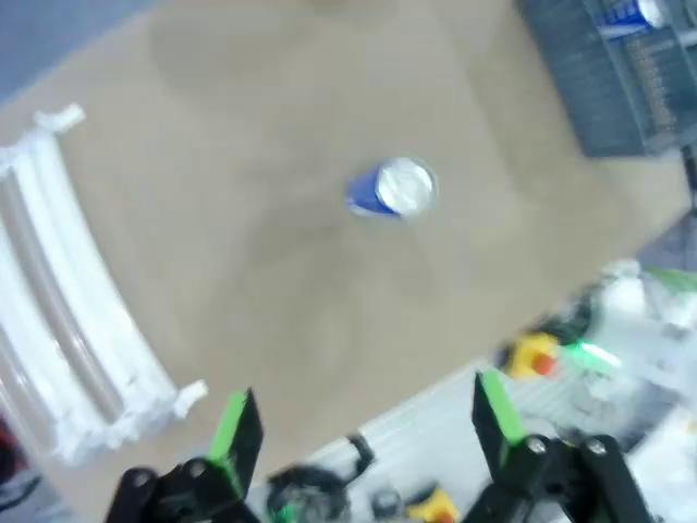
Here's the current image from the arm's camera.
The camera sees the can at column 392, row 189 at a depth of 306 millimetres.
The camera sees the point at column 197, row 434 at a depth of 436 millimetres.
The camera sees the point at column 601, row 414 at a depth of 787 millimetres.
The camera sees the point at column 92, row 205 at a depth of 371 millimetres.
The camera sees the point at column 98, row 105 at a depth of 355 millimetres.
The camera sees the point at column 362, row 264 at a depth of 457 millimetres.
